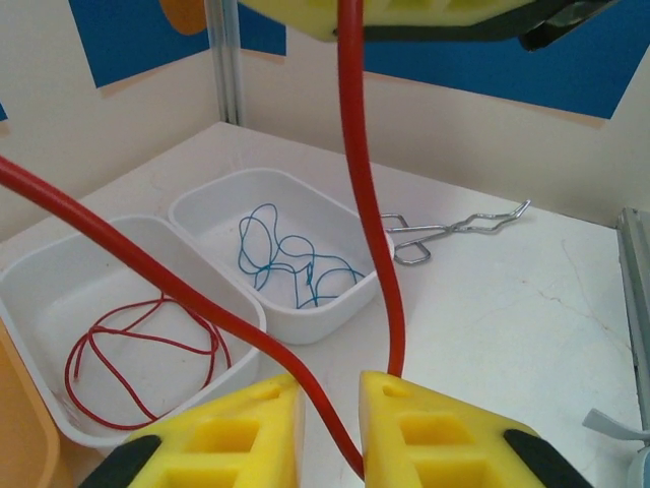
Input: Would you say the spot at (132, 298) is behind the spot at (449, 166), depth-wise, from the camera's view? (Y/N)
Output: N.
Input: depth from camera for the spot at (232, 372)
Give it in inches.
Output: 11.6 in.
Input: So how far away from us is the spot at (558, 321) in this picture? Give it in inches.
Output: 17.0 in.
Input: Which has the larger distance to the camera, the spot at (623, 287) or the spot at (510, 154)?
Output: The spot at (510, 154).
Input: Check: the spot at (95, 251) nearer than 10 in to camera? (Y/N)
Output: N.
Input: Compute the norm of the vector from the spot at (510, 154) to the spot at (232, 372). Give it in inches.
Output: 22.2 in.
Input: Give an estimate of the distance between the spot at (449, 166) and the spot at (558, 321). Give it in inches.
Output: 13.8 in.
